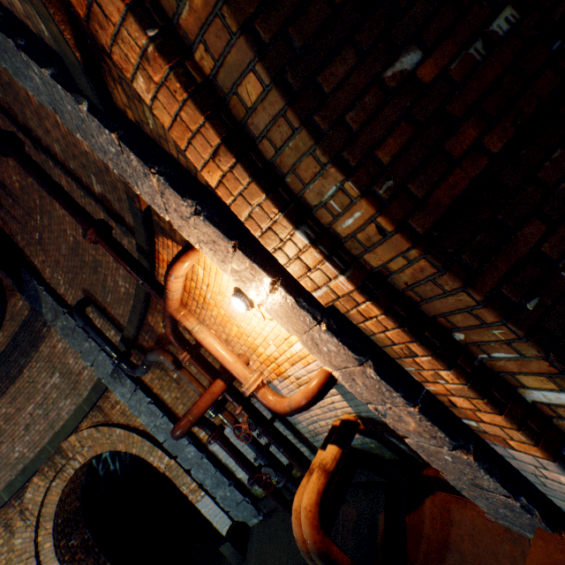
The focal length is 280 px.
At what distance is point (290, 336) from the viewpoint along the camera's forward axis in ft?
9.77

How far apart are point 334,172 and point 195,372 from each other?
5.01m

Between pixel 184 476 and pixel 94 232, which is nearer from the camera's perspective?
pixel 94 232

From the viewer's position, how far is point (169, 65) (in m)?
1.04

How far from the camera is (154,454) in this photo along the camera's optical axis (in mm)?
6180

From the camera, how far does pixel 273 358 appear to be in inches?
144

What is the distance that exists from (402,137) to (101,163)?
357 centimetres

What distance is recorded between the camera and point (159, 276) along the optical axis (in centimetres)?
437

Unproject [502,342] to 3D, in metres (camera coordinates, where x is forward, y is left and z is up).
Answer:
(1.13, -0.88, -0.24)

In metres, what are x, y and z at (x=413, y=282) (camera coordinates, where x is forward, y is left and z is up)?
(1.25, -0.58, 0.00)

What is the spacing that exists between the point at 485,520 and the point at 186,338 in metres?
4.07

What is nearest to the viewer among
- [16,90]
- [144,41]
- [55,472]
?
[144,41]

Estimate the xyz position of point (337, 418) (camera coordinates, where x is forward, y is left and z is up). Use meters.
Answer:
(3.51, -0.68, -1.69)

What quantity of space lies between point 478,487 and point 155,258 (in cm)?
420

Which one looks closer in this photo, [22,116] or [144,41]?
[144,41]

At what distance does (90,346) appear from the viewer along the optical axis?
6.09 meters

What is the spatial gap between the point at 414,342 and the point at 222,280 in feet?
7.56

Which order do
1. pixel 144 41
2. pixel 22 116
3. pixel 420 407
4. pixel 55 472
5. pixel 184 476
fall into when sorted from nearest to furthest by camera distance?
pixel 144 41, pixel 420 407, pixel 22 116, pixel 184 476, pixel 55 472

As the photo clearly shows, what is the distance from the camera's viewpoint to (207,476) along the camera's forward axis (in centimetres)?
574

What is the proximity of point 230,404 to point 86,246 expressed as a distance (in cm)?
400

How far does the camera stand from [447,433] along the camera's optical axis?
1697 mm

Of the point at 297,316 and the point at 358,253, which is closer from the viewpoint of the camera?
the point at 358,253

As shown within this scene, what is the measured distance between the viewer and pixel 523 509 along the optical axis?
5.47 ft
